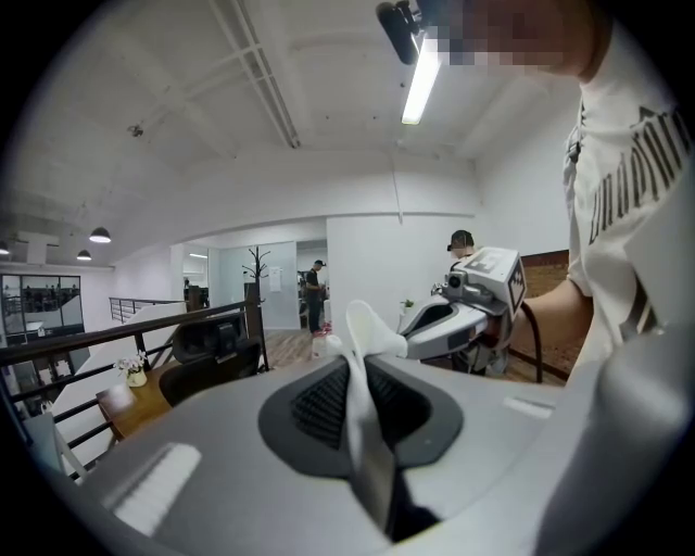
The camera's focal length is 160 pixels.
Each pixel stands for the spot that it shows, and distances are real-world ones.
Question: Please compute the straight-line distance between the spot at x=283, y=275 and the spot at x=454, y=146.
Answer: I get 4.6 m.

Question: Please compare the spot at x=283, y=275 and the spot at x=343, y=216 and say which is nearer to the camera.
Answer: The spot at x=343, y=216 is the nearer one.

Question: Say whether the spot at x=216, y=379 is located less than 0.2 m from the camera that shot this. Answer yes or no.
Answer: no

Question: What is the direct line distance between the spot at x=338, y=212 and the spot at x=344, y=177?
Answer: 0.5 m

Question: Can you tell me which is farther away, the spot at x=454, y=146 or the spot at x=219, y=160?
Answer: The spot at x=219, y=160 sits farther back.

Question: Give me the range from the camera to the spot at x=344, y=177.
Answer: Its depth is about 2.2 m.

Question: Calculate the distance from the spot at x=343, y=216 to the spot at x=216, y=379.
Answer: I'd say 2.2 m.

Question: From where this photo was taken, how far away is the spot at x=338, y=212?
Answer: About 2.2 m from the camera.

